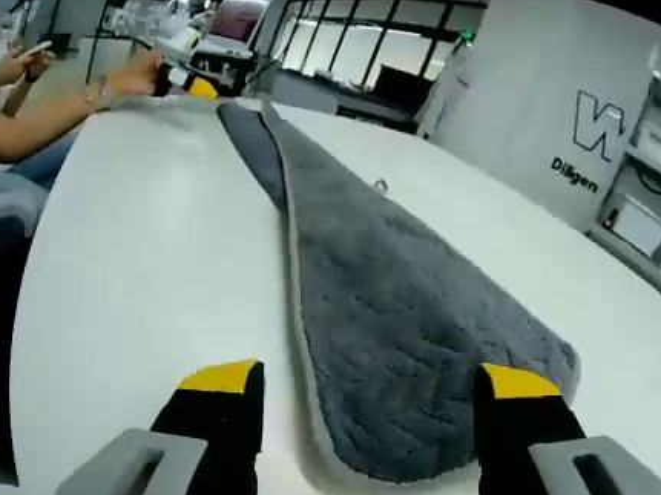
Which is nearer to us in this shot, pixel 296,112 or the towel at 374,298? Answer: The towel at 374,298 is closest.
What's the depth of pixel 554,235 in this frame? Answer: 0.645 meters, roughly.
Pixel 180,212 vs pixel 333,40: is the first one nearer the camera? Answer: yes
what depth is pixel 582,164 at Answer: 1.961 meters from the camera.
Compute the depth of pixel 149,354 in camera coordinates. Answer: About 0.145 meters from the camera.
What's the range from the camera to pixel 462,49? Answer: Its depth is about 2.328 meters.
